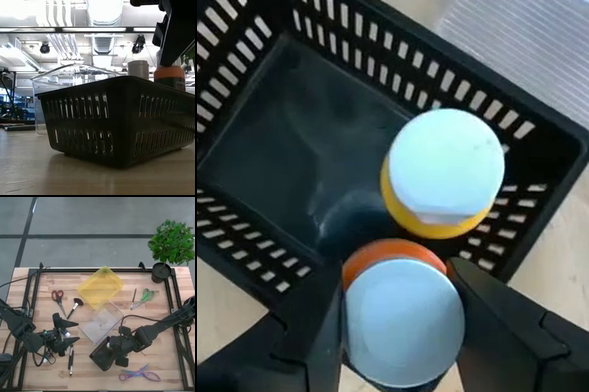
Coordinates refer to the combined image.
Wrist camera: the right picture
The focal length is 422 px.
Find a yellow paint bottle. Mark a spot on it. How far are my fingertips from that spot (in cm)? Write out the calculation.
Where the fingertips would meet: pixel (405, 282), depth ≈ 10.9 cm
Yellow paint bottle: pixel (444, 172), depth ≈ 9.4 cm
Forward = object depth - fingertip depth = 9.4 - 10.9 = -1.5 cm
Right of the fingertips ≈ 0.7 cm
Down from the fingertips ≈ -2.7 cm
Distance = sqrt(forward^2 + right^2 + down^2) = sqrt((-1.5)^2 + 0.7^2 + (-2.7)^2) = 3.2 cm
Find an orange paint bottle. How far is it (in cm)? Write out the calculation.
Position in the image: (396, 312)
Edges: (400, 239), (406, 386)
Size in pixels = sqrt((406 - 400)^2 + (386 - 239)^2) = 147 px
Real size ≈ 3.3 cm
Depth = focal length * real size / size in pixels = 422 * 3.3 / 147 = 9.5 cm
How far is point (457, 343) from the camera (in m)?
0.087
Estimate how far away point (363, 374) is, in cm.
8.7
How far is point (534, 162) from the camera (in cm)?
16.1
